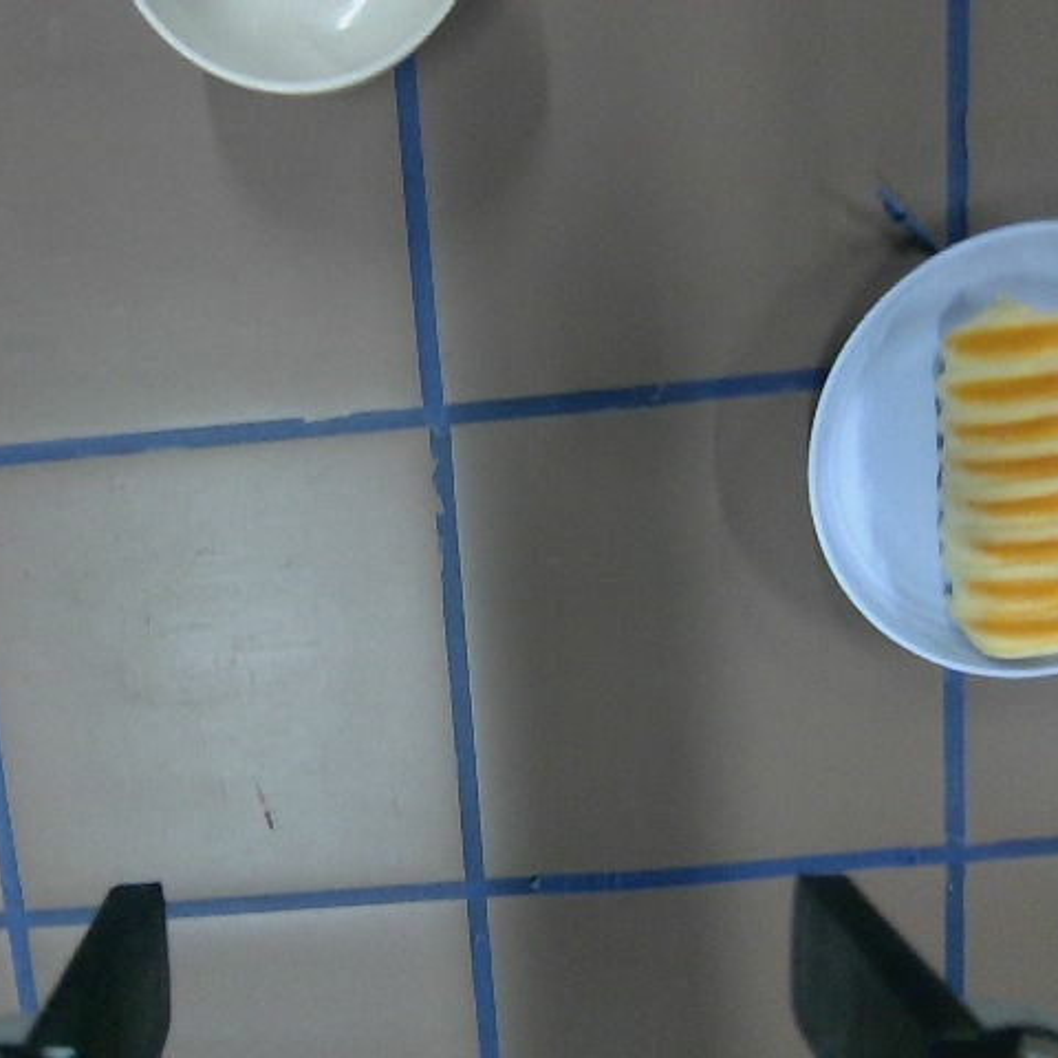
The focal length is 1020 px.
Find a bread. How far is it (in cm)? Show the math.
Position in the image: (1012, 386)
Opposite edges: (1016, 303), (1016, 657)
Size in pixels = 657 - 303 = 354 px
Physical size ≈ 15.8 cm
Depth = focal length × physical size / size in pixels = 1020 × 15.8 / 354 = 45.5 cm
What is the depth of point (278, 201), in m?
0.473
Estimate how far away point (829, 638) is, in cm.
49.9
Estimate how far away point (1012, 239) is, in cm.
44.0
